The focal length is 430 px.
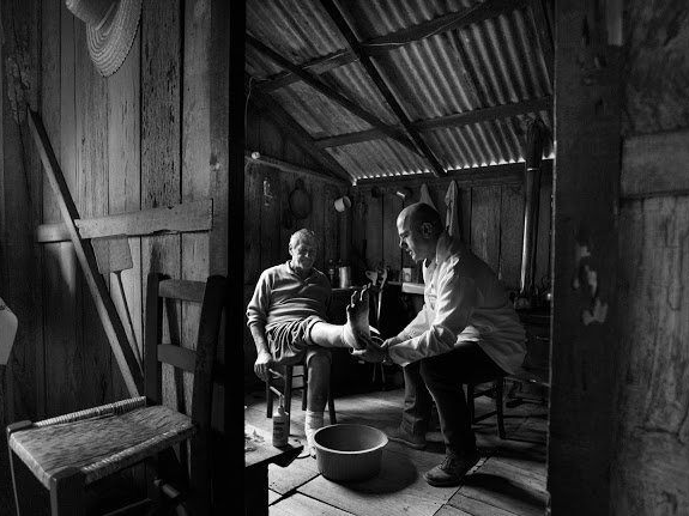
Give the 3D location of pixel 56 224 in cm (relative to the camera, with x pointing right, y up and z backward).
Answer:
(-199, 23, -292)

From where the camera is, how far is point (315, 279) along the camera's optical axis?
3.87 m

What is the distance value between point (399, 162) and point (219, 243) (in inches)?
186

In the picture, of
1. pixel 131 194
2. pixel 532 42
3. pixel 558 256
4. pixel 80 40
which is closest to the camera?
pixel 558 256

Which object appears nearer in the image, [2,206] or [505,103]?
[2,206]

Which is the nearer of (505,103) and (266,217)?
(505,103)

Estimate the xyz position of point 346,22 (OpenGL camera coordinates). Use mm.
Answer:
(20, 2254, -4124)

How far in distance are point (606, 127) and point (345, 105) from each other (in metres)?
4.45

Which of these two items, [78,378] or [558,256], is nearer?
[558,256]

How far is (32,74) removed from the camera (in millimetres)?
3137

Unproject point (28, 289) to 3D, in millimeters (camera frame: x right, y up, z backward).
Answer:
(-2422, -238, -3225)

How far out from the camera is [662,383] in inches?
32.2

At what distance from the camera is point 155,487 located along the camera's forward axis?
76.2 inches

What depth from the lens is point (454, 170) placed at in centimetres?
584

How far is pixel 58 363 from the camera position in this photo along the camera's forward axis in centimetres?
306

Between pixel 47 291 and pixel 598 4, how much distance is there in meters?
3.69

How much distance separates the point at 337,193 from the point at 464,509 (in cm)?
483

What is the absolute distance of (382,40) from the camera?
4233mm

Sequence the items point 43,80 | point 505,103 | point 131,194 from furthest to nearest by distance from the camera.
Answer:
point 505,103
point 43,80
point 131,194

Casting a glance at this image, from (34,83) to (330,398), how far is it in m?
3.34

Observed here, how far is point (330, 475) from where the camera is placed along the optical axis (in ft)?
9.11

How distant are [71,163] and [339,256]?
422cm

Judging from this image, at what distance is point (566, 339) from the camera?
0.88m
